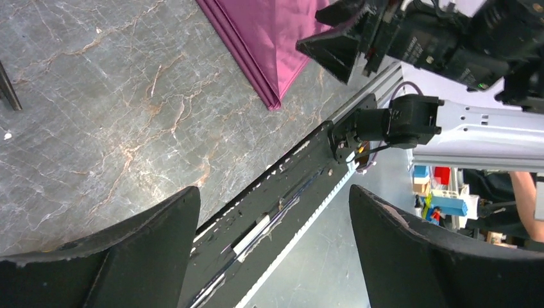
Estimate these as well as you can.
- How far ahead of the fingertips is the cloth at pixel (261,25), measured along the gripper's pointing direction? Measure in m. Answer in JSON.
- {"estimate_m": 0.281}
